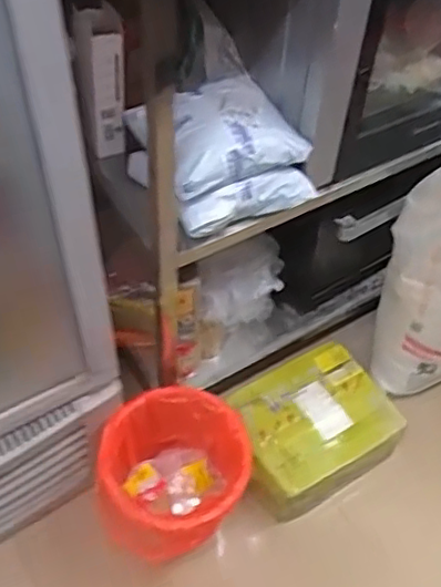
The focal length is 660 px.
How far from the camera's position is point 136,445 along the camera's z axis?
1.377 m

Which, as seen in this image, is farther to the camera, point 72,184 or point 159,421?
point 159,421

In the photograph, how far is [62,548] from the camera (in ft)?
4.755

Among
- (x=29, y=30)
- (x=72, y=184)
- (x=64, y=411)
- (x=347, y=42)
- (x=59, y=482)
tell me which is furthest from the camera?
(x=59, y=482)

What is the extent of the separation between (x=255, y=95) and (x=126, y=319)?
0.604 m

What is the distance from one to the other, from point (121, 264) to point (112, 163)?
8.75 inches

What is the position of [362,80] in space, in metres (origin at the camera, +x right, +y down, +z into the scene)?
(0.236, -0.353, 1.068)

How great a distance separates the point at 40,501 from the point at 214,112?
0.859 metres

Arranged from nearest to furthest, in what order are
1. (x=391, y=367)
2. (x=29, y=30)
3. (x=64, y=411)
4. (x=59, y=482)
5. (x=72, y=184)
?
(x=29, y=30) < (x=72, y=184) < (x=64, y=411) < (x=59, y=482) < (x=391, y=367)

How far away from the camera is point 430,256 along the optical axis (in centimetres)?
130.1

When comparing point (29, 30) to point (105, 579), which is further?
point (105, 579)

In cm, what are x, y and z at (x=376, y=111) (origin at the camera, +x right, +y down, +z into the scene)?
(29.3, -34.3, 121.6)

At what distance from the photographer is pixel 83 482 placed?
1401 mm

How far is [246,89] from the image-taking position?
1.079 metres

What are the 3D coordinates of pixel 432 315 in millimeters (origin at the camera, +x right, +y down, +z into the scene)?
(466, 47, 1439)

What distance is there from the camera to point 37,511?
1.391 m

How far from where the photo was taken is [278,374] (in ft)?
4.964

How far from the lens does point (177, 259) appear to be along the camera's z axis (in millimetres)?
1074

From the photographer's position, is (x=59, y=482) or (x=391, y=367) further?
(x=391, y=367)

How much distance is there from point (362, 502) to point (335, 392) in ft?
0.800

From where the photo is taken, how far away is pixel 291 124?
107.4 centimetres

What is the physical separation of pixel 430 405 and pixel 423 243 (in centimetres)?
54.7

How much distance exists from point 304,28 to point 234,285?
58.3 cm
